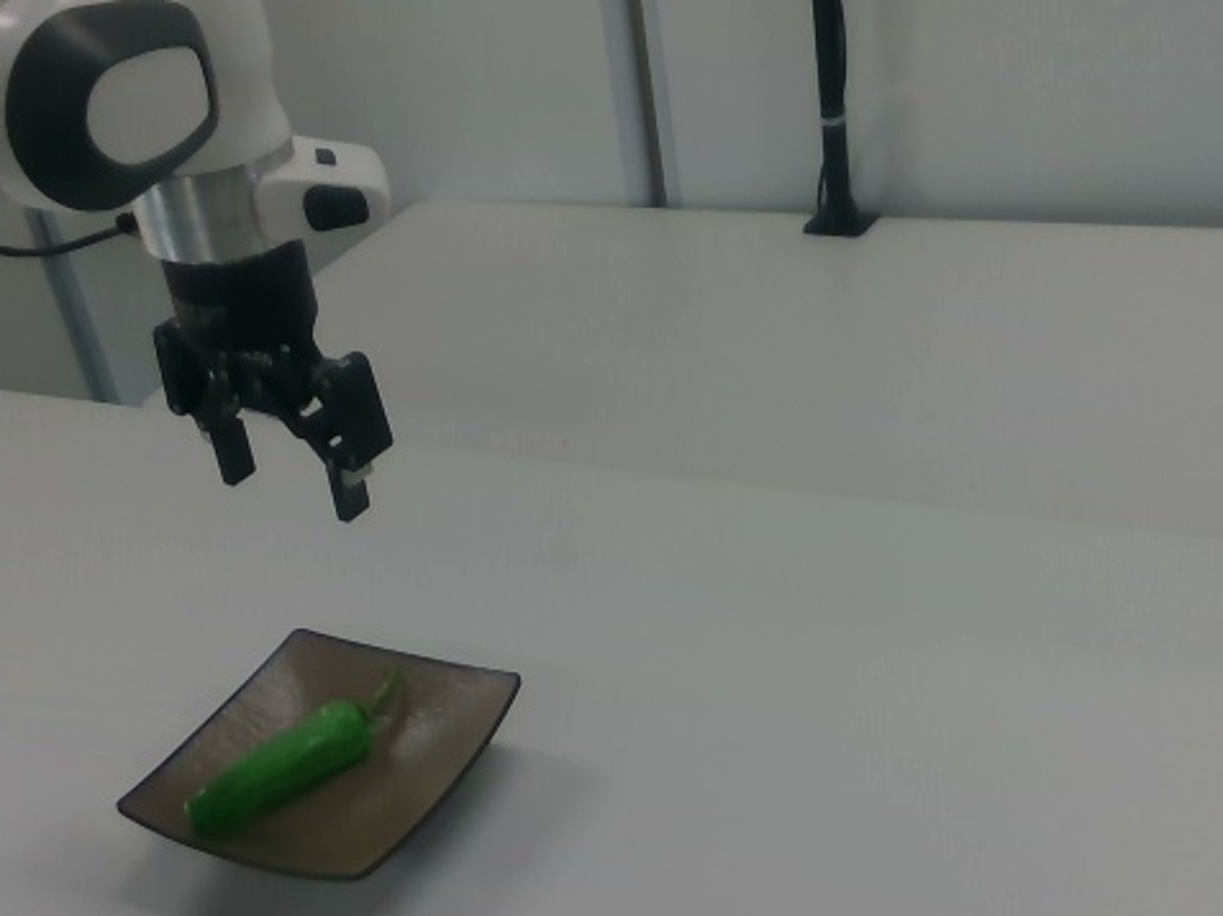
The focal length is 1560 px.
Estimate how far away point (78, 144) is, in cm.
67.4
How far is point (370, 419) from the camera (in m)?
0.86
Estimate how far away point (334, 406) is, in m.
0.84
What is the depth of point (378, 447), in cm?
86.6
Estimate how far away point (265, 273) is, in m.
0.81
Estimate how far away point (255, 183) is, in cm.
78.2
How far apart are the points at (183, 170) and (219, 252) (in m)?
0.04
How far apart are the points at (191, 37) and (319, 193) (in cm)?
10.9
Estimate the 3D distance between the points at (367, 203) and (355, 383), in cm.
9.7
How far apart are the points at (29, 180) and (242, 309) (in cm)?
15.3
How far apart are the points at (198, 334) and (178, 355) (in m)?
0.07
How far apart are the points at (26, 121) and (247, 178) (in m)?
0.13
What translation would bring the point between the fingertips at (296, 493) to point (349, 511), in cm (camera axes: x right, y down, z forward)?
3.8, 1.1, -3.2
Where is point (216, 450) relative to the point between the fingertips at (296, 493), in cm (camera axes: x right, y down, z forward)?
-4.7, -2.6, 0.0
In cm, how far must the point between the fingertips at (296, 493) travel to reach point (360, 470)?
6.3
